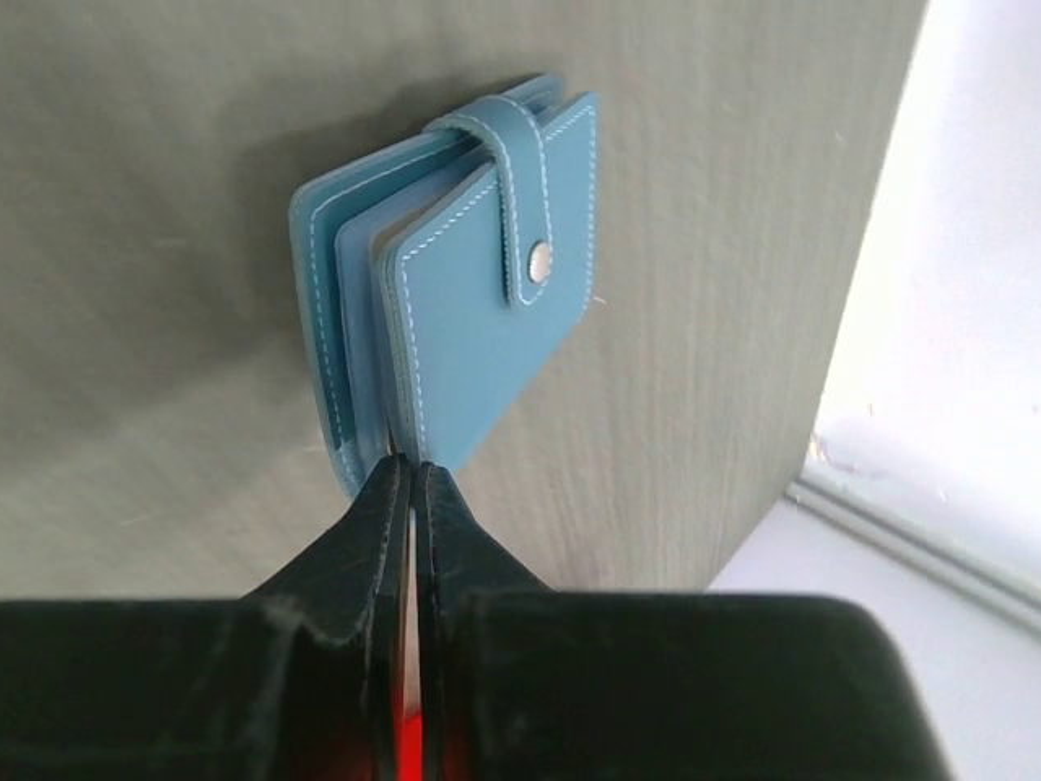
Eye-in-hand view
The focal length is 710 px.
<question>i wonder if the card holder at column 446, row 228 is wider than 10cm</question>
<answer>no</answer>
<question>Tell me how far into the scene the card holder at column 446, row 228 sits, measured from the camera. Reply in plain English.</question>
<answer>Approximately 13.9cm.</answer>
